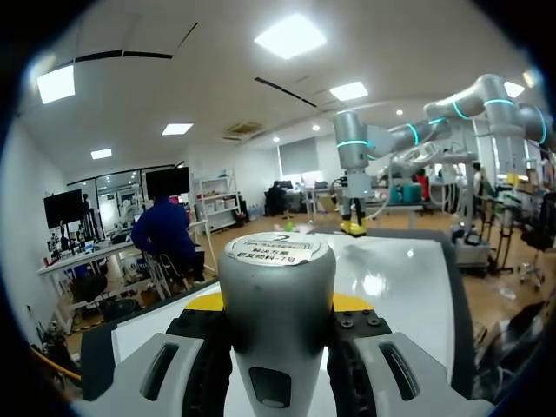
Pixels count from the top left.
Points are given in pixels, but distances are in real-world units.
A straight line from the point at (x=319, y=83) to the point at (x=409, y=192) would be 7.6 feet long.
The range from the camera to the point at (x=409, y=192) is 4.4 feet.
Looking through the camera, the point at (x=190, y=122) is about 10.4 feet away.
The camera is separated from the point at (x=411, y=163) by 4.4 feet.
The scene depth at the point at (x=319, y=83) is 8.0 feet.
